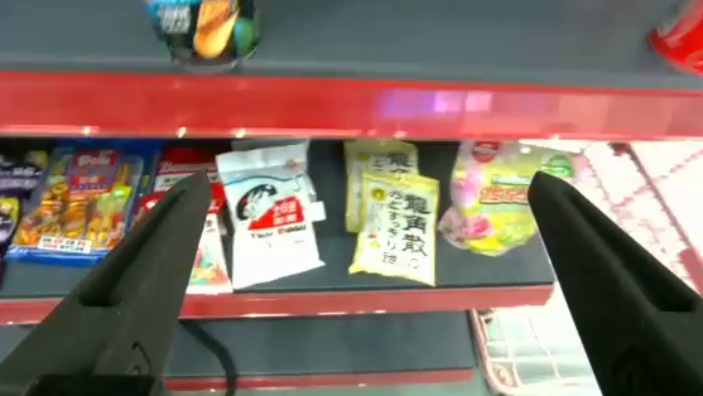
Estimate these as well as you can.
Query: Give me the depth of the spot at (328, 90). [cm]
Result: 27.9
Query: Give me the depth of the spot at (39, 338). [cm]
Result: 6.8
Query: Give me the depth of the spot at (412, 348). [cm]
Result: 100.8
